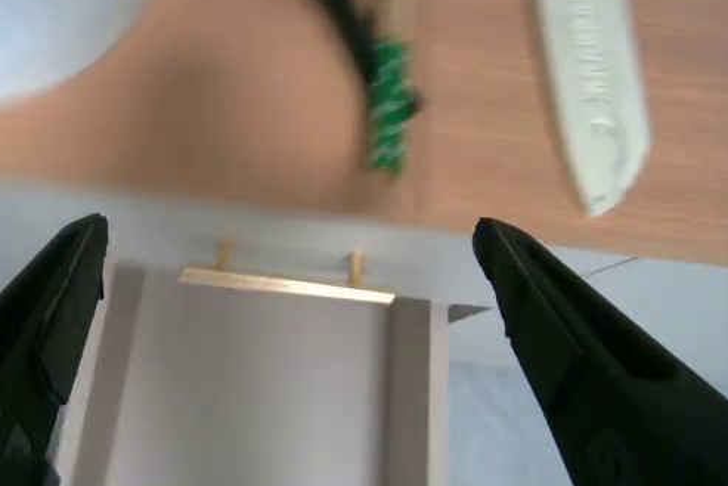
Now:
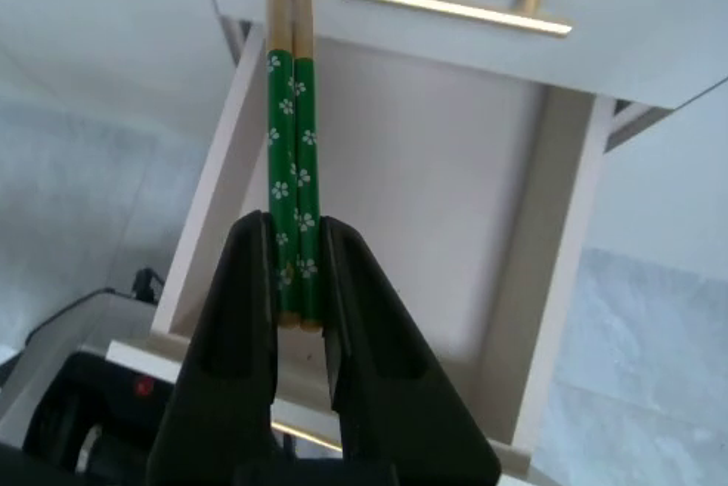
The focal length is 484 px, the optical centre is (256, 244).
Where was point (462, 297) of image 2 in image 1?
[354, 469]
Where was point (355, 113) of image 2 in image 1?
[223, 297]
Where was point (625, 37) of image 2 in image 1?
[442, 293]
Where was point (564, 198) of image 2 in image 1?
[425, 382]
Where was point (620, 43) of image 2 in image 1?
[440, 294]
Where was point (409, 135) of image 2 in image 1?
[278, 313]
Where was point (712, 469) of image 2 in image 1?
out of view
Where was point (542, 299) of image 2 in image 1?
out of view
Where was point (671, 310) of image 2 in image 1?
[533, 402]
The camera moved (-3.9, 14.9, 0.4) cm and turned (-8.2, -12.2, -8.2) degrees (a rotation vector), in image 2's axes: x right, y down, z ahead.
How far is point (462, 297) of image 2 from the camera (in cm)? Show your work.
In image 1: (354, 469)
Lens distortion: small
Without the rotation = (354, 469) rotated by (8.2, 12.2, 8.2) degrees = (429, 419)
Disparity in y = 419 - 297 = 122 px
Pixels from centre = 419 - 244 = 175 px
Depth = (focal length * move down - pixels from centre * move ahead) / disparity = (484 * 14.9 - 175 * 0.4) / 122 = (7211.6 - 70) / 122 = 7141.6 / 122 = 58.5 cm
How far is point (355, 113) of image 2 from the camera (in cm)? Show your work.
In image 1: (223, 297)
Lens distortion: small
Without the rotation = (223, 297) rotated by (8.2, 12.2, 8.2) degrees = (324, 230)
Disparity in y = 230 - 113 = 117 px
Pixels from centre = 230 - 244 = -14 px
Depth = (focal length * move down - pixels from centre * move ahead) / disparity = (484 * 14.9 - (-14) * 0.4) / 117 = (7211.6 - (-5.6)) / 117 = 7217.2 / 117 = 61.7 cm
